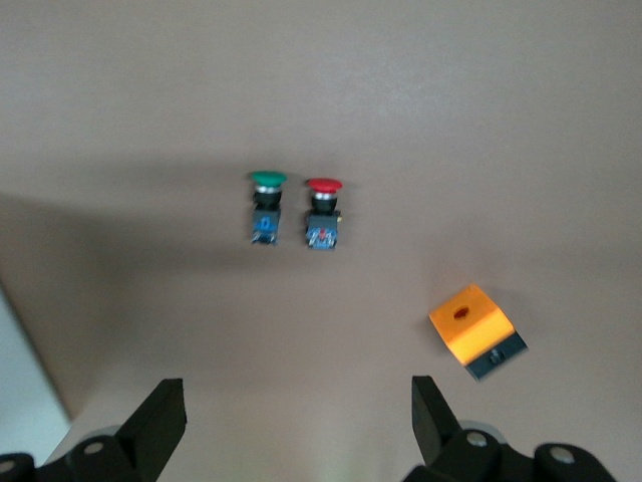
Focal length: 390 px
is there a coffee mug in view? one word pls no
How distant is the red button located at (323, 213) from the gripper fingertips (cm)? 29.3 centimetres
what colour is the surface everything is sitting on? grey
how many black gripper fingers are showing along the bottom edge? two
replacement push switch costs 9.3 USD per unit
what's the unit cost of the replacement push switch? 9.3 USD
